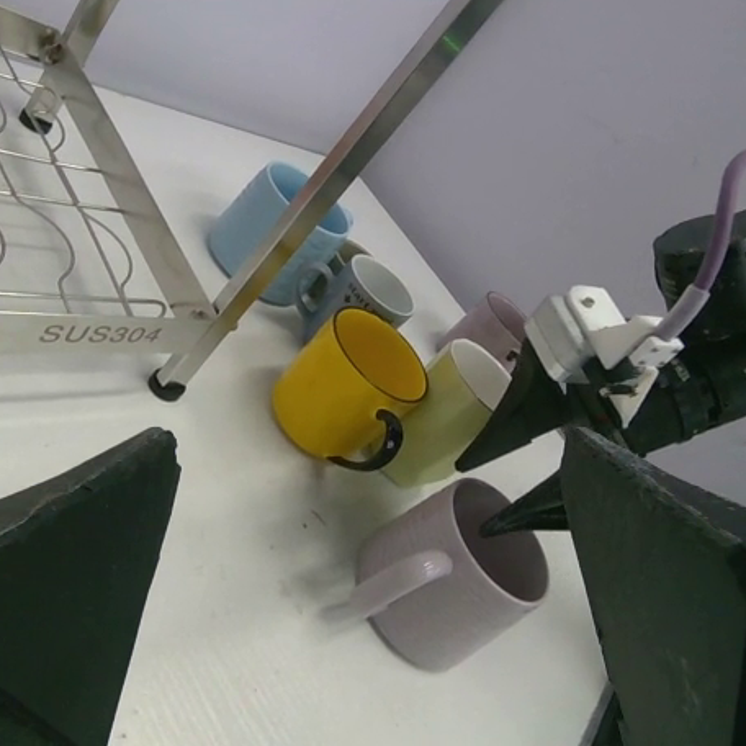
<question>Suppose the yellow mug at pixel 357,378 got nudged directly toward the pale green mug at pixel 470,380. Would it move to the left or right in the image?</question>
<answer>right</answer>
<question>Taking rightward in the camera view as positive, is the sideways position of the pale green mug at pixel 470,380 minus that of the gripper negative or positive?</question>
<answer>positive</answer>
<question>If a horizontal line sweeps up the photo from its bottom edge, which would it touch first, the pale green mug at pixel 470,380 or the lilac ceramic mug at pixel 440,591?</question>
<answer>the lilac ceramic mug</answer>
